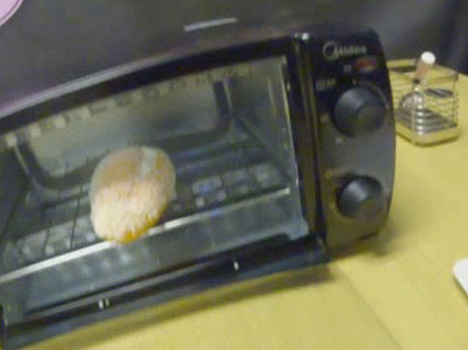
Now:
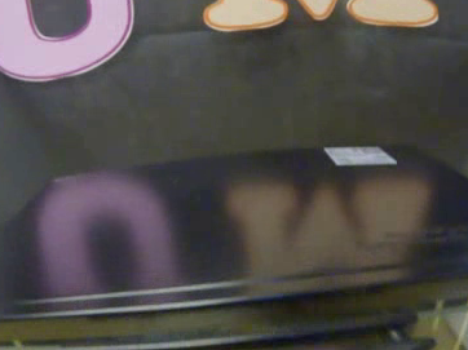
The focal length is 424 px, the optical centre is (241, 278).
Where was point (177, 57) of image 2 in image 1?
[70, 1]
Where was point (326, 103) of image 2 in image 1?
[208, 13]
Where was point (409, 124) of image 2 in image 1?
[288, 20]
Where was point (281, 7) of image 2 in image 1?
out of view
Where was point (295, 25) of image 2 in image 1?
out of view
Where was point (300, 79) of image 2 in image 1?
out of view
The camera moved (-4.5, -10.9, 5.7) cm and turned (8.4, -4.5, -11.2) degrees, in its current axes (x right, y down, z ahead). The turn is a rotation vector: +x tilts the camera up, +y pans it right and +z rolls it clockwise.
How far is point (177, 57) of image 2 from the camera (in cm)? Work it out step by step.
Same point in image 1: (70, 1)
Lens distortion: too large to triangulate
Estimated depth ≈ 52.0 cm
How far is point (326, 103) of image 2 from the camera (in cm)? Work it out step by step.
Same point in image 1: (208, 13)
Lens distortion: too large to triangulate
Estimated depth ≈ 57.3 cm
